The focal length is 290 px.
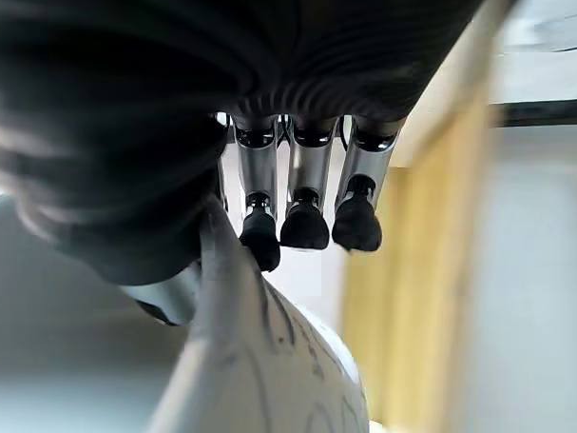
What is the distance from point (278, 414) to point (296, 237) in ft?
0.27

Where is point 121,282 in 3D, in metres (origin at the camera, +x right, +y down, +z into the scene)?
(-0.039, 0.015, 0.066)

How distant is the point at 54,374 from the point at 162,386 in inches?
1.30

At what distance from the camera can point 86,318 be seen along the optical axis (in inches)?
3.31

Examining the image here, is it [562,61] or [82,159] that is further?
[562,61]

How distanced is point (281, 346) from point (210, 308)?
2.5 cm

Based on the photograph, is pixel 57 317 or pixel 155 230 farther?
pixel 57 317

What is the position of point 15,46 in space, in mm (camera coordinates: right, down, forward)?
(-33, -21, 34)

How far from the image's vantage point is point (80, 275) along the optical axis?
0.350ft

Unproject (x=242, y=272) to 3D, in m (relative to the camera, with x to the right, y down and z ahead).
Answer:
(-0.011, 0.014, 0.070)

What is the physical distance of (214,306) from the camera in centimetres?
6.1

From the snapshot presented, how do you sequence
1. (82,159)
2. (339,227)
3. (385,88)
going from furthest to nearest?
(339,227) → (385,88) → (82,159)

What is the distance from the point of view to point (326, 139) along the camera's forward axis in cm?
12.2

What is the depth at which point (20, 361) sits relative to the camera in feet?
0.28

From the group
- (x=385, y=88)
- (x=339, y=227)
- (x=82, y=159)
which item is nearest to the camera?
(x=82, y=159)

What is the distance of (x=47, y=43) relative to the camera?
35 mm

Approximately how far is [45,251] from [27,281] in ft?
0.04

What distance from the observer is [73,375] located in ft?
0.25

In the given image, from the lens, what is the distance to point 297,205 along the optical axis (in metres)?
0.14

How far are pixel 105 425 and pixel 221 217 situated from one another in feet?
0.20

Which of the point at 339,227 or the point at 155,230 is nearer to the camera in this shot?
the point at 155,230

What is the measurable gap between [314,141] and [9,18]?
0.10 meters

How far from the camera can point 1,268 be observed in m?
0.12
